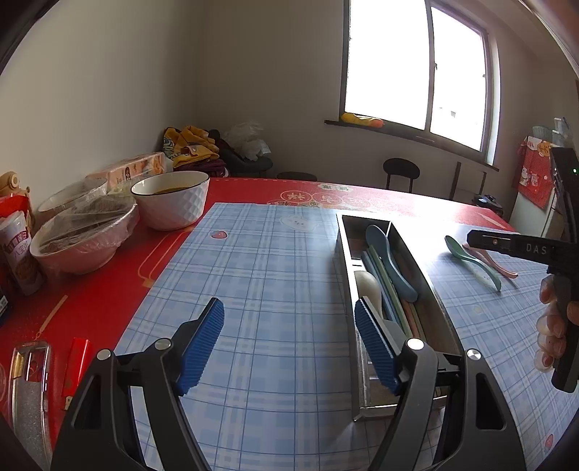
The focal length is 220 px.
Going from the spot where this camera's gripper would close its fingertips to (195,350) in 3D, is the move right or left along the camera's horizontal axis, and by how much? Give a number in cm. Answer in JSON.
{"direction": "left", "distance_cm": 3.6}

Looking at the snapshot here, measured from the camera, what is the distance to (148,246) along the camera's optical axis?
0.959ft

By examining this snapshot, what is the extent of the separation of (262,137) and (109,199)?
0.968 m

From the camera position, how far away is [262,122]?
115.6cm

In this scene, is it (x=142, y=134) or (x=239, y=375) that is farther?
(x=142, y=134)

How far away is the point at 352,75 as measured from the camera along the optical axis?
1104 mm

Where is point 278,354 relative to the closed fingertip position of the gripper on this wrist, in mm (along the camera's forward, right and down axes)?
(39, -7, 60)

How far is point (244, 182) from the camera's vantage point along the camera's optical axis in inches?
23.08

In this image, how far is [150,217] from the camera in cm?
30.9

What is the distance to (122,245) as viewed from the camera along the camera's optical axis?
28.8cm

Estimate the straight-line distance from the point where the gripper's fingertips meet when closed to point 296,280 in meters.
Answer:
0.125

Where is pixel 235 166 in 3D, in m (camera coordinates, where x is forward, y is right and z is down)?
(0.959, -0.238, -0.340)

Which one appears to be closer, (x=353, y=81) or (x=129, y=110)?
(x=129, y=110)

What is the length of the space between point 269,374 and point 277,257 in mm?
164

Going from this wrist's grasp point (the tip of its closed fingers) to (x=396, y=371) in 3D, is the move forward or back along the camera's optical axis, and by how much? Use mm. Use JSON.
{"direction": "back", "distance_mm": 68}

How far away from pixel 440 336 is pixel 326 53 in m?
1.428

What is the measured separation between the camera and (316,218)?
16.13 inches

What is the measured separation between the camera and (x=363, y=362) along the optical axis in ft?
0.402

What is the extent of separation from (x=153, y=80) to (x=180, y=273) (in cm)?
88.9

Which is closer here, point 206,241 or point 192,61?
point 206,241

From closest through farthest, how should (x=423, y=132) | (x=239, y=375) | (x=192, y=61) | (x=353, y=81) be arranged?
(x=239, y=375) → (x=192, y=61) → (x=353, y=81) → (x=423, y=132)

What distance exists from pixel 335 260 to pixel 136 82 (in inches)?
35.25

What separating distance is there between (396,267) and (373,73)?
1.461 meters

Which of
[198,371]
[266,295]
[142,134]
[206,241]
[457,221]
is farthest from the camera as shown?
[142,134]

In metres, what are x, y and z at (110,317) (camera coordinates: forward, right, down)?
(0.171, -0.189, 0.082)

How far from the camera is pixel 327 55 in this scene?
955 millimetres

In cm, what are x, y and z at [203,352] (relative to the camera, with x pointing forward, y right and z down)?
(8.2, -3.6, 4.7)
